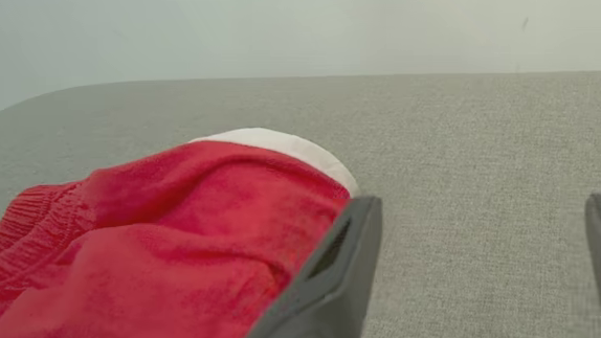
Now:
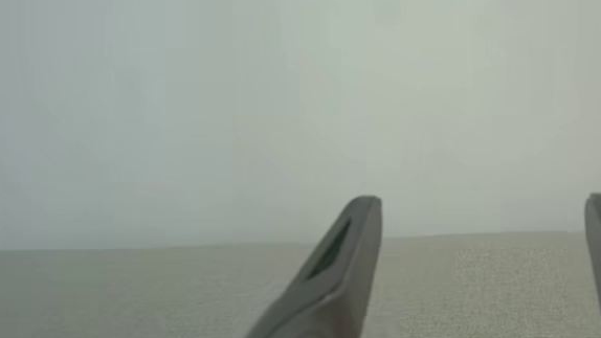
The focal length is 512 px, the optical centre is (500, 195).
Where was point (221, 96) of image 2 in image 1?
out of view
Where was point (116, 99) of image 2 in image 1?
out of view
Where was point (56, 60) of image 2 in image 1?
out of view
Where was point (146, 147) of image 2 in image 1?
out of view
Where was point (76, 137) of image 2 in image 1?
out of view
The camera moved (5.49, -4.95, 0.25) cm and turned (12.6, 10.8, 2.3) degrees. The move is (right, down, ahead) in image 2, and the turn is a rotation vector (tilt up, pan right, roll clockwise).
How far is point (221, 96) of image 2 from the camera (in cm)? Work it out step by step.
Match in image 1: out of view, so can't triangulate
Depth by eye ~ 56.6 cm
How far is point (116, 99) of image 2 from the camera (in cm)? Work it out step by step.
Match in image 1: out of view, so can't triangulate
Depth by eye ~ 56.6 cm
